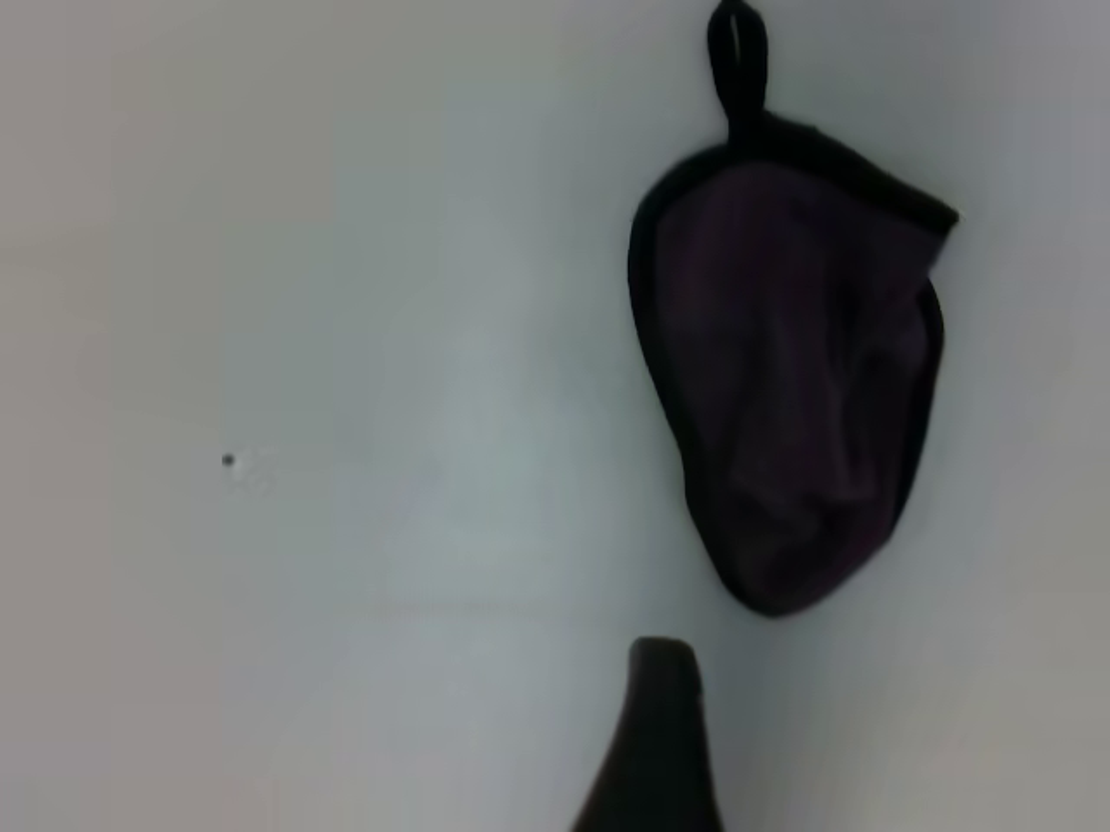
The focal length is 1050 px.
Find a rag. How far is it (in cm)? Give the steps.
Pixel: (790, 390)
Endpoints: (752, 609), (804, 125)
Size in the image = √((804 − 752)² + (609 − 125)²) = 487 px
Physical size ≈ 17.5 cm
Depth = focal length × physical size ÷ size in the image = 1050 × 17.5 ÷ 487 = 37.7 cm
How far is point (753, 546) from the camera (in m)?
0.38
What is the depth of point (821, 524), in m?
0.38
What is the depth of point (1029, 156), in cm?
37.0
